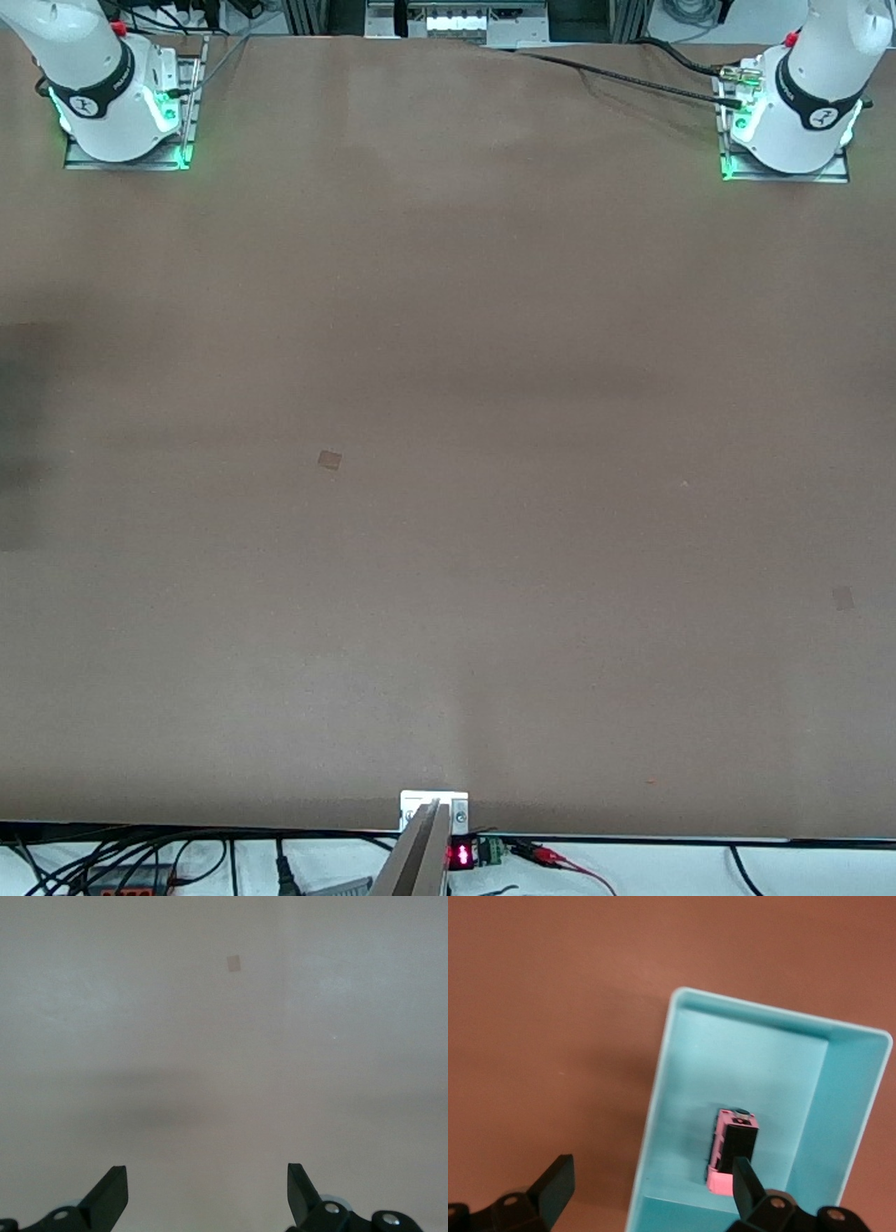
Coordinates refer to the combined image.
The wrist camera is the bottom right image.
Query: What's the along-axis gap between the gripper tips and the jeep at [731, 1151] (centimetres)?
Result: 17.7 centimeters
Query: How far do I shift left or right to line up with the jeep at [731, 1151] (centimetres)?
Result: Right: 8.6 centimeters
